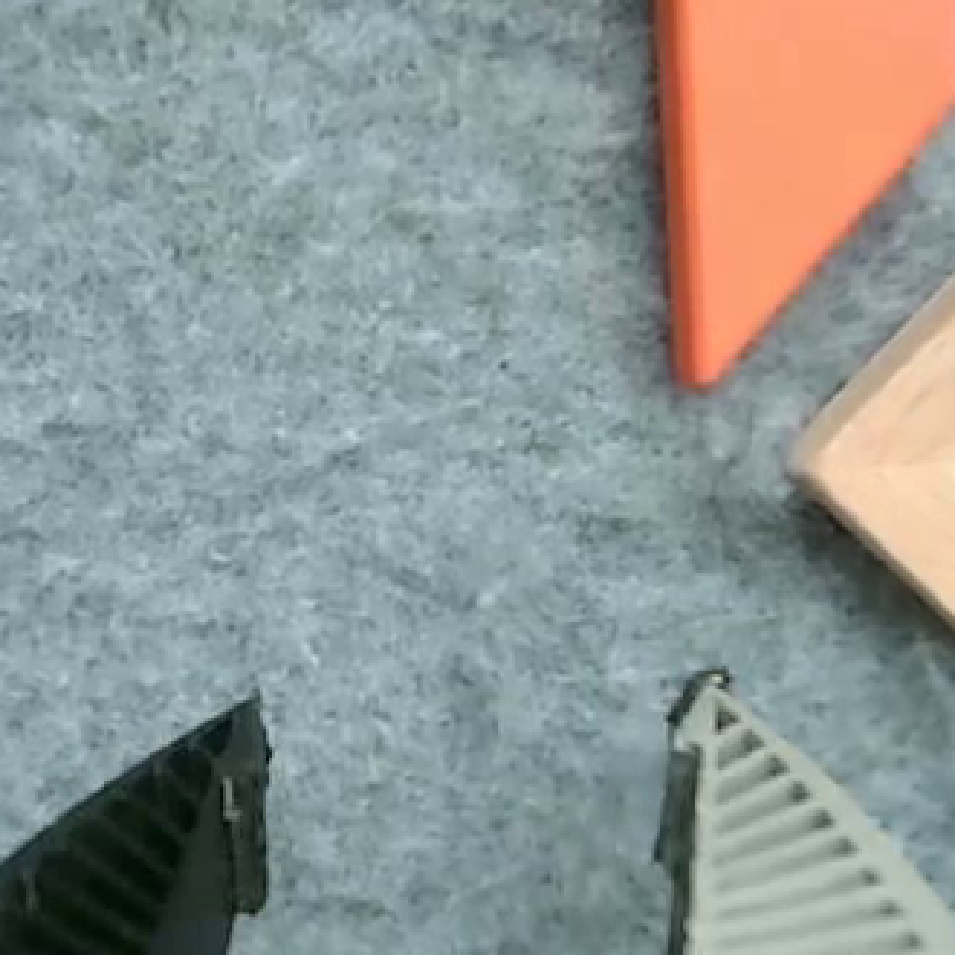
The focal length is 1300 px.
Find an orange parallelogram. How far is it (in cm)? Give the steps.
Location: (800, 59)
Opposite edges: (660, 121), (944, 117)
Span in pixels = √((944 − 660)² + (121 − 117)²) = 284 px
Actual span ≈ 2.5 cm
Depth = focal length × actual span ÷ span in pixels = 1300 × 2.5 ÷ 284 = 11.4 cm
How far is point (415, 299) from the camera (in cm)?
13.1
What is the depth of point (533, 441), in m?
0.133
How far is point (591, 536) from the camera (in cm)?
13.4
